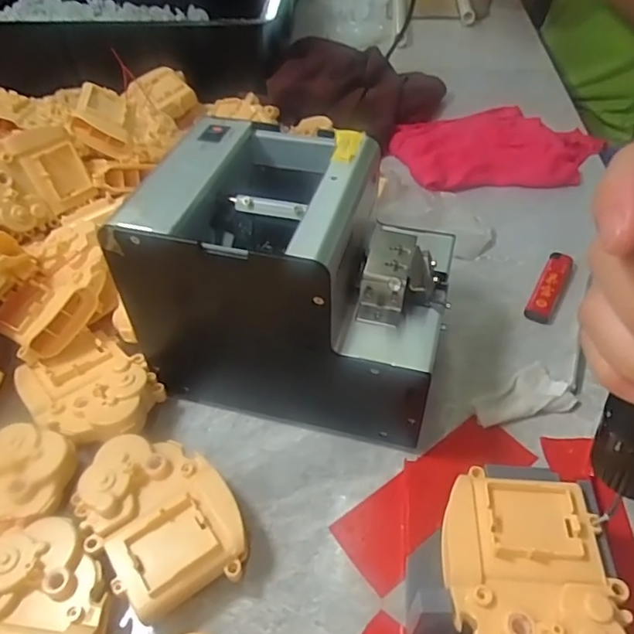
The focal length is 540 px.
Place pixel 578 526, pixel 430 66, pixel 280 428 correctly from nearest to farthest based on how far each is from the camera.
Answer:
pixel 578 526 → pixel 280 428 → pixel 430 66

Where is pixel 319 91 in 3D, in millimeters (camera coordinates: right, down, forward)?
(3, -246, 591)

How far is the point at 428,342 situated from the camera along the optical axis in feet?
1.000

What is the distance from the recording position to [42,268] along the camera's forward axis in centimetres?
39.2

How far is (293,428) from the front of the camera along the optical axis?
36.1 cm

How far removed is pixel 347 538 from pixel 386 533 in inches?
0.90

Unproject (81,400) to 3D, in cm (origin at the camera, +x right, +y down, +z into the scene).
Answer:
(-14.7, 5.2, 33.9)

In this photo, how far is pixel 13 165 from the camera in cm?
43.1

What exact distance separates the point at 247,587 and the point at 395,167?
437 millimetres

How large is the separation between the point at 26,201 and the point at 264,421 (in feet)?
0.867

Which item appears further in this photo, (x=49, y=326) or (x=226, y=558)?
(x=49, y=326)

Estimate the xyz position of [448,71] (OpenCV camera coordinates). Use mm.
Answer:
(177, -331, 731)

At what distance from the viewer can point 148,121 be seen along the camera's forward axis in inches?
20.72

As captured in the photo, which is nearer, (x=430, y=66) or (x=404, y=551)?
(x=404, y=551)

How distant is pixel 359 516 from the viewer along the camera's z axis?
1.042ft

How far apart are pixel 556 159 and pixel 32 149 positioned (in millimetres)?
494

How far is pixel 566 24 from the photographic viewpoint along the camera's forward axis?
81.8cm

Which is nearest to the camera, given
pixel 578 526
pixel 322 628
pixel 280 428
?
pixel 578 526

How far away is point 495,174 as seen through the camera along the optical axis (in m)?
0.551

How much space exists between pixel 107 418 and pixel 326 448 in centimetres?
13.7

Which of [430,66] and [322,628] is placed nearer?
[322,628]

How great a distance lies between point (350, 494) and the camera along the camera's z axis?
327 mm

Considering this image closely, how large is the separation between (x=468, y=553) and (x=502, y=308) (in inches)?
9.13
